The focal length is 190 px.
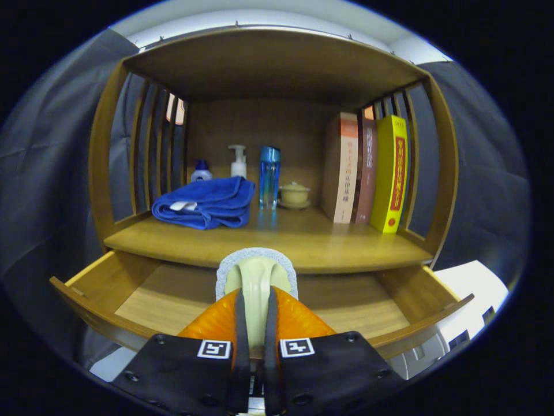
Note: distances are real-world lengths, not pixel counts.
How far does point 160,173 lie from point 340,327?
0.517m

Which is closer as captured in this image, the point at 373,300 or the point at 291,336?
the point at 291,336

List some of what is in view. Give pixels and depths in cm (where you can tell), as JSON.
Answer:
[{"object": "open drawer", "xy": [109, 283], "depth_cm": 18.6}, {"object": "cream-handled brush", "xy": [257, 276]}, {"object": "worktop", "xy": [295, 242], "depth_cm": 28.8}]

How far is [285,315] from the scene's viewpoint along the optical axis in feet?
0.306

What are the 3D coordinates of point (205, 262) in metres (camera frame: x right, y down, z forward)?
(-0.088, 0.077, 0.213)

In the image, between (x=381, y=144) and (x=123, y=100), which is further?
(x=123, y=100)

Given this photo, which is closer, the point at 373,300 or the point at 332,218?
the point at 373,300

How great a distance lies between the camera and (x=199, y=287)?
299 millimetres

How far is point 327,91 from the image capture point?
15.96 inches

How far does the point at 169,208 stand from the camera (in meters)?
0.320

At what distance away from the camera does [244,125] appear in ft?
1.683

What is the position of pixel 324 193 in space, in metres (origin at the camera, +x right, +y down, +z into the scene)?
(0.135, -0.048, 0.522)

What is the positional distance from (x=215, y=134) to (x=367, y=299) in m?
0.619

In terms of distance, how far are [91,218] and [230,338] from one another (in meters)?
0.905

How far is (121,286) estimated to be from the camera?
0.213 m

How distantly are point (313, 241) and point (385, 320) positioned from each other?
0.709ft

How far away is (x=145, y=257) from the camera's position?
29.4 cm

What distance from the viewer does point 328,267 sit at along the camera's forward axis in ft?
0.713
